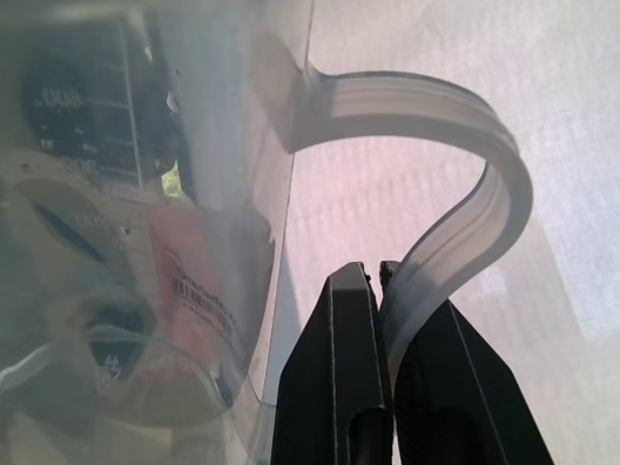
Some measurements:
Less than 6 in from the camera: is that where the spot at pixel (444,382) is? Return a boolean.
true
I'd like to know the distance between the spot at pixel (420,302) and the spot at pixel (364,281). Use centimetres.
roughly 1.0 cm
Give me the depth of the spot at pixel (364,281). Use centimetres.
roughly 7.6 cm
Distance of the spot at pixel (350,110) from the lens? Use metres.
roughly 0.069 m
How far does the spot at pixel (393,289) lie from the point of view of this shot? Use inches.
roughly 2.9 in
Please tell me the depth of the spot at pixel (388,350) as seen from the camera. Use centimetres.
roughly 7.3 cm
